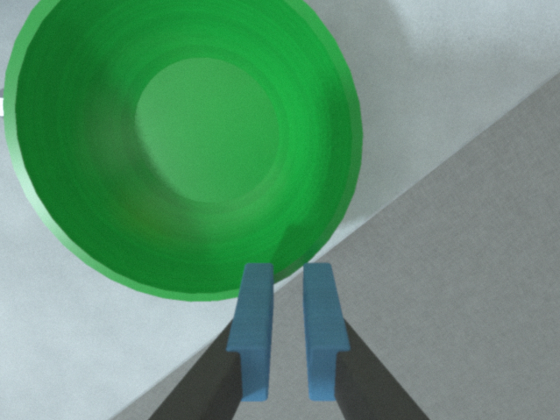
Which one's further back, pixel (236, 98) or pixel (420, 353)? -> pixel (420, 353)
How far apart, point to point, are the bowl at (182, 130) and pixel (323, 54) in cm? -> 5.7
Which is nearer in depth, pixel (323, 54) or pixel (486, 112)? -> pixel (323, 54)
Determine whether the bowl at (182, 130) is located at a distance greater than 20 centimetres from the camera. (yes/no) -> no
What's the z-distance of pixel (138, 126) from the camera in cm? -> 13.2
What's the distance between pixel (236, 98) and pixel (138, 126) in cm? -> 3.5
